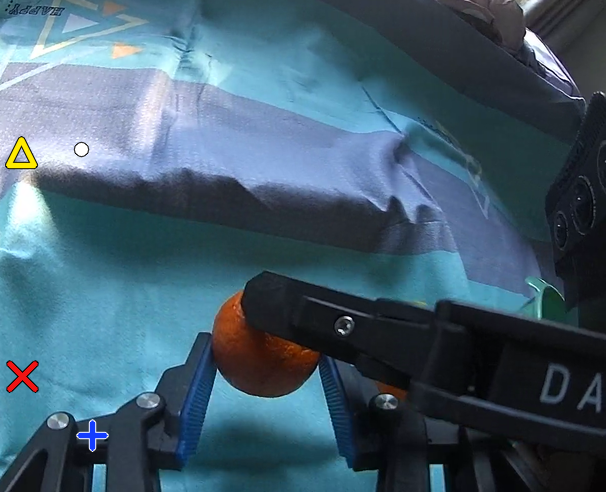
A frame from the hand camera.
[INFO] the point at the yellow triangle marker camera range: 4.7 inches
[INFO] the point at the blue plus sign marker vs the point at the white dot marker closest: The point at the blue plus sign marker
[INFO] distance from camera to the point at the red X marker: 3.1 inches
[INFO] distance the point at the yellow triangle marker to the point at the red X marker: 5.1 inches
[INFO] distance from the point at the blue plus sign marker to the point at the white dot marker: 6.2 inches
